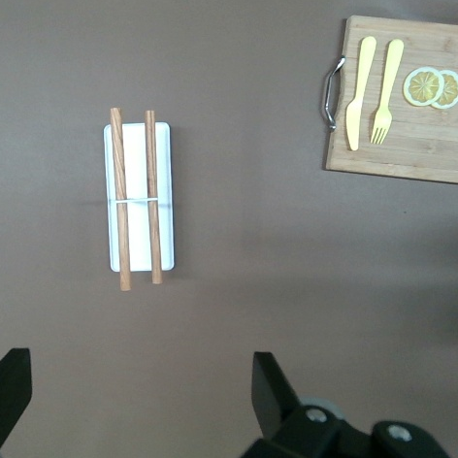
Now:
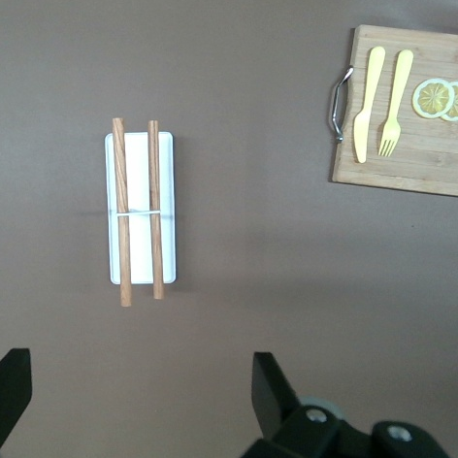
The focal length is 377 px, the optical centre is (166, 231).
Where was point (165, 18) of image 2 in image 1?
[161, 12]
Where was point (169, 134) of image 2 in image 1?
[166, 124]
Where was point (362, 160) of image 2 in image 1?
[354, 148]
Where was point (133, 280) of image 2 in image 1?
[132, 268]
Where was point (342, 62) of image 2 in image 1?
[334, 52]
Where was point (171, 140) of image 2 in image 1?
[168, 130]
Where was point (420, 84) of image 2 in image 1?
[411, 73]
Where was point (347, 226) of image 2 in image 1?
[341, 213]
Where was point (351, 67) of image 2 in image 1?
[343, 57]
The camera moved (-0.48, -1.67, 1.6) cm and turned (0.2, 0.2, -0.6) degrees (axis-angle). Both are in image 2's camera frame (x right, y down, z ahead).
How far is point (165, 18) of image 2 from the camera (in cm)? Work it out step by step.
In image 1: (161, 12)
Lens distortion: small
Corrected for the turn = (161, 12) rotated by (-0.2, -0.2, 0.6) degrees = (162, 14)
Shift in y = 14 - 18 = -4 px, too small to triangulate
Depth ≈ 57.9 cm
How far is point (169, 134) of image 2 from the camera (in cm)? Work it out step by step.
In image 1: (166, 124)
Lens distortion: small
Corrected for the turn = (166, 124) rotated by (-0.2, -0.2, 0.6) degrees = (166, 125)
Shift in y = 125 - 134 = -9 px, too small to triangulate
Depth ≈ 58.3 cm
